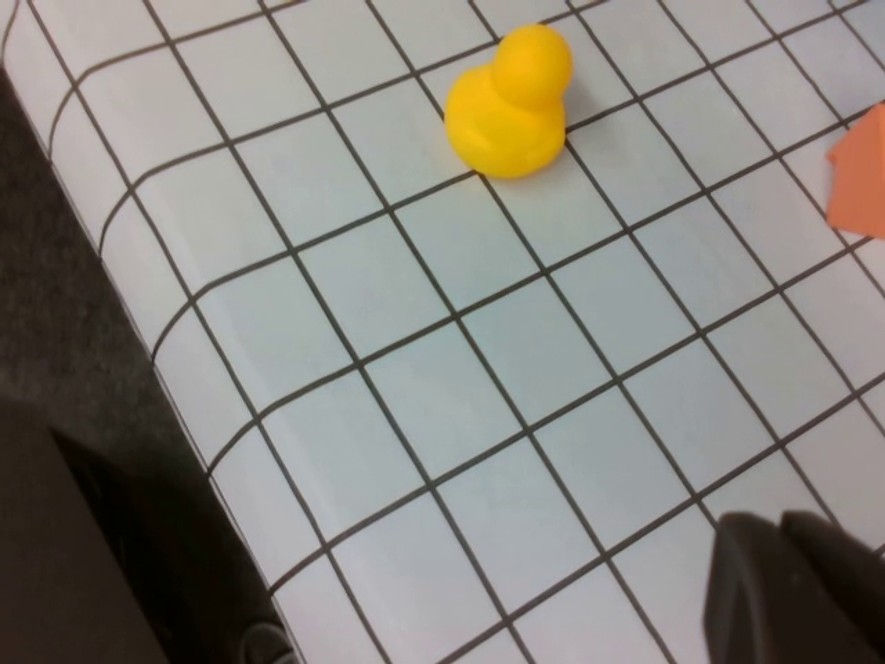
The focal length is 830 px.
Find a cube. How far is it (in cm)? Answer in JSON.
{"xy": [863, 172], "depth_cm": 30.8}
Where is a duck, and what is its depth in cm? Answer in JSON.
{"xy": [510, 104], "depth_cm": 30.5}
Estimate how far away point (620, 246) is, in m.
0.31
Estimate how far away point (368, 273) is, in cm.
29.7
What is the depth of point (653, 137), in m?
0.34
